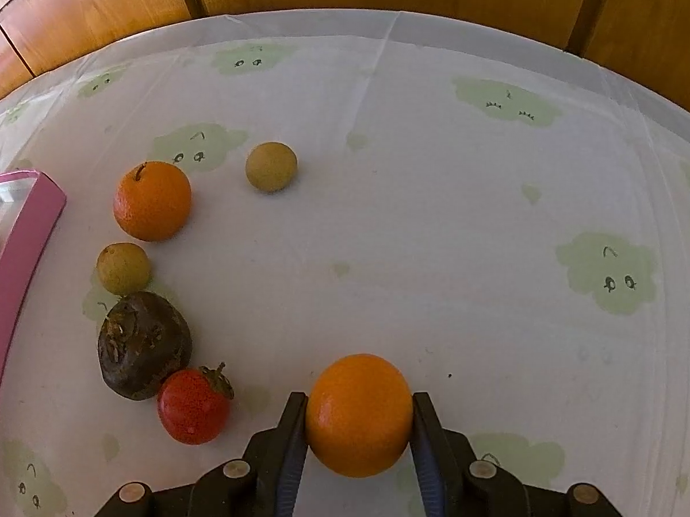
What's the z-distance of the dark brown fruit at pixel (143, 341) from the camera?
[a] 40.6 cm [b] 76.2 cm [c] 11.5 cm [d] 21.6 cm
c
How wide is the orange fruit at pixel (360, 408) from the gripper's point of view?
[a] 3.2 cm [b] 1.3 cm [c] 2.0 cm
a
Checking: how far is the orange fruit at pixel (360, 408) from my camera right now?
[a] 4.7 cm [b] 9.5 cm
b
